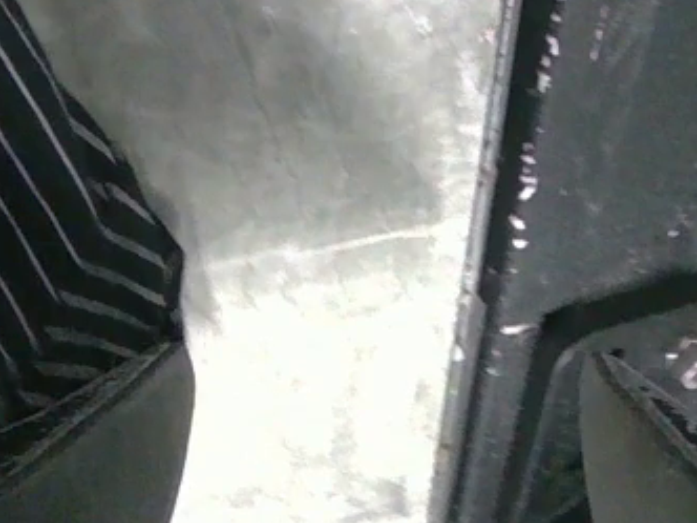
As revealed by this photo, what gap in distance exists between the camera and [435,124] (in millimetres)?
153

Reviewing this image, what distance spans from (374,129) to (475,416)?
0.296 ft

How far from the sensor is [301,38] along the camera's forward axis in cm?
13.3

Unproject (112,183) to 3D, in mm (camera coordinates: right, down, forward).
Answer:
(-34, -11, 136)

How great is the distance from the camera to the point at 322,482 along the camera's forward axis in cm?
21.1

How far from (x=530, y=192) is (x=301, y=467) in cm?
8.2

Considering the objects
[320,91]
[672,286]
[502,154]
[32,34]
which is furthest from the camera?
[672,286]

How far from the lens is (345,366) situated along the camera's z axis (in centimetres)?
18.6

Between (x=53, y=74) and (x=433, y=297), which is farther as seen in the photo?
(x=433, y=297)

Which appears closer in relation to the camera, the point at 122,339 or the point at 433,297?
the point at 122,339

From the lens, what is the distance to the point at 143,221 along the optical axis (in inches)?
5.58

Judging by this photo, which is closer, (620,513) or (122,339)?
(620,513)

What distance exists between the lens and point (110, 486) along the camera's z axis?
116 mm

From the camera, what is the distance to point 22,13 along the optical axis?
11.7 cm

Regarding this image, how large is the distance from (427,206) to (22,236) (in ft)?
0.23

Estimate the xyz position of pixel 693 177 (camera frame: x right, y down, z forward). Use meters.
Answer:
(0.072, -0.018, 0.184)

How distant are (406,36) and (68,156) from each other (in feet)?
0.17

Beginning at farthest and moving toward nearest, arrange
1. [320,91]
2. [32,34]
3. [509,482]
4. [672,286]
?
1. [509,482]
2. [672,286]
3. [320,91]
4. [32,34]

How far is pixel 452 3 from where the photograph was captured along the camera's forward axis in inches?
5.45

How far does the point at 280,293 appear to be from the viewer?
0.544 feet

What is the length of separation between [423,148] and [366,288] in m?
0.03

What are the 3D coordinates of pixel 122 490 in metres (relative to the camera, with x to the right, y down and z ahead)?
(-0.029, 0.030, 0.121)
